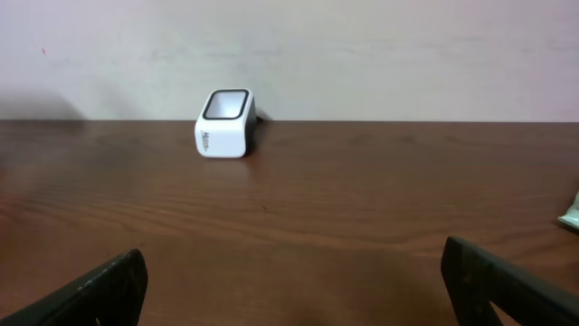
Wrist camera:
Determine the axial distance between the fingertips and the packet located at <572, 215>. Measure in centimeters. Around 19.2 cm forward.
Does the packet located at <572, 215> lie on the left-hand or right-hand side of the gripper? Hmm, right.
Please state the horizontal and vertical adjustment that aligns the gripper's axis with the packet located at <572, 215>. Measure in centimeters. It's 30.7 cm right and 11.2 cm down in the gripper's frame.
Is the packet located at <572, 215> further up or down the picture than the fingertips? In the picture, the packet located at <572, 215> appears further up.
